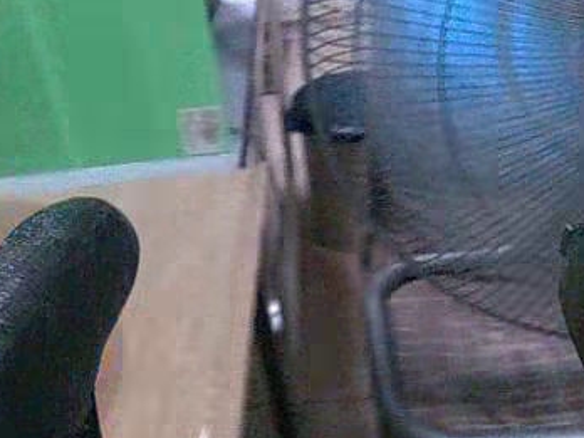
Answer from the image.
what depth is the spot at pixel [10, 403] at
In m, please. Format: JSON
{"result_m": 0.065}
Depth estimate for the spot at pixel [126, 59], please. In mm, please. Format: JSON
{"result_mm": 305}
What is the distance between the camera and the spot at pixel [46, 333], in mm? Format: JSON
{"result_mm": 71}
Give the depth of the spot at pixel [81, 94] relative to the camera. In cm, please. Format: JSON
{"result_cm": 31.9}
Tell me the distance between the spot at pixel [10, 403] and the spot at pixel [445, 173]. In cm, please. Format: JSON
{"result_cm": 35.2}
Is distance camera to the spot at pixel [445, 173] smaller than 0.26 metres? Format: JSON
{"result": false}
